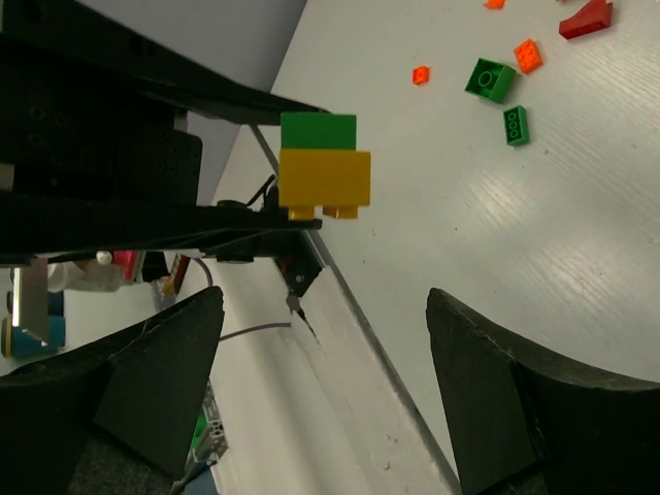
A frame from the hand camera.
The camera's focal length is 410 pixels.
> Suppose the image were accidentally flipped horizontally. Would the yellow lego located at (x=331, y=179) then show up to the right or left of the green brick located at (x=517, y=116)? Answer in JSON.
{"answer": "right"}
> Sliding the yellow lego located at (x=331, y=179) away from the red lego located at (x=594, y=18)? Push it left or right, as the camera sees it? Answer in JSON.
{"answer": "left"}
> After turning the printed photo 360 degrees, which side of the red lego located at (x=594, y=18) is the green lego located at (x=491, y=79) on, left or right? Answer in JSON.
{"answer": "left"}
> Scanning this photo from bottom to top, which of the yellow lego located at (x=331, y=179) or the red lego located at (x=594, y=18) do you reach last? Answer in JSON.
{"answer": "the red lego"}
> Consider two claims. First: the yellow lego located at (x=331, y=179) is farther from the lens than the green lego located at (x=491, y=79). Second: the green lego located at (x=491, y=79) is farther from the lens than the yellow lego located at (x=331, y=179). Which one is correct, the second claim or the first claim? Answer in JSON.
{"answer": "the second claim"}
